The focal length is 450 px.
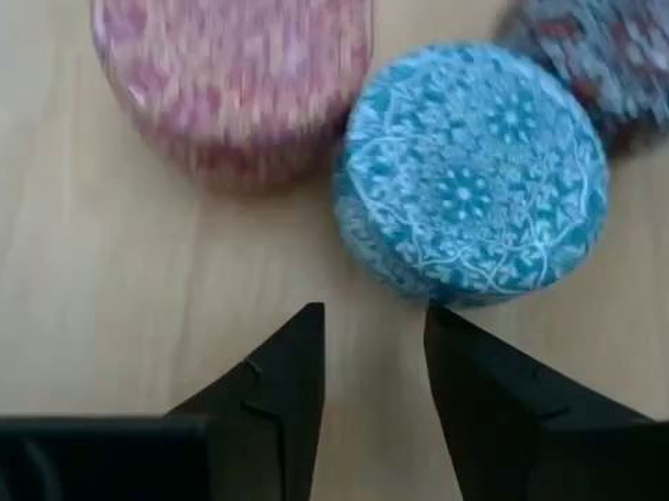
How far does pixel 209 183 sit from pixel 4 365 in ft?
0.22

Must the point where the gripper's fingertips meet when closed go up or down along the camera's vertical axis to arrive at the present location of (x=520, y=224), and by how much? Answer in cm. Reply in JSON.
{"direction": "up", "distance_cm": 2.4}

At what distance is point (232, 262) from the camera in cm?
12.4

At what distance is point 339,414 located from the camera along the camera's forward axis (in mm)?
117

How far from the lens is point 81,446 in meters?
0.03

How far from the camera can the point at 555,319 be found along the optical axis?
0.13 meters

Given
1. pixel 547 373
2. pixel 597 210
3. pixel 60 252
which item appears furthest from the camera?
pixel 60 252

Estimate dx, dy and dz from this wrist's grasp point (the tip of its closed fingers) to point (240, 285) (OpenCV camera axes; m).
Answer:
(-0.037, -0.009, 0.014)

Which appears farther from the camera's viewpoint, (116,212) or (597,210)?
(116,212)

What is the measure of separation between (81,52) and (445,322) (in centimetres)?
12.8

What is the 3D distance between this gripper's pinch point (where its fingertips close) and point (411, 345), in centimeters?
1.9

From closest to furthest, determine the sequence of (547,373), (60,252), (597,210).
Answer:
(547,373), (597,210), (60,252)

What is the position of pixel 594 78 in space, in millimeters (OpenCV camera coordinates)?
(62, -41, 106)

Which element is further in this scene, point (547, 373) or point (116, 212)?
point (116, 212)

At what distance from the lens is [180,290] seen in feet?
0.40

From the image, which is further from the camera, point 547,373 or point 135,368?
point 135,368

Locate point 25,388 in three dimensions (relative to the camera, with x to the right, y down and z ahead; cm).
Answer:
(-7.6, 3.4, 11.0)

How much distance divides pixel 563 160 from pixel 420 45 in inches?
2.98

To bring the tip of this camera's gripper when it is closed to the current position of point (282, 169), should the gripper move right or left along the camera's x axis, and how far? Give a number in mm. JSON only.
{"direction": "left", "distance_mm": 25}

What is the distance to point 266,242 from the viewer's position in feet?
0.41

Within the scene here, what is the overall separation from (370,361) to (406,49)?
0.10 metres

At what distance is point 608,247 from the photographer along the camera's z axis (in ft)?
0.46

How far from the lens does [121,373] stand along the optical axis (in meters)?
0.12

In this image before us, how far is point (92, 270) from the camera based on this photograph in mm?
120

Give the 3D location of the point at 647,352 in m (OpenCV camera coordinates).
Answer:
(0.093, 0.031, 0.132)

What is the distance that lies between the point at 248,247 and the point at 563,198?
0.259ft

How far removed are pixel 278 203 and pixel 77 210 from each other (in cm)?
5.4
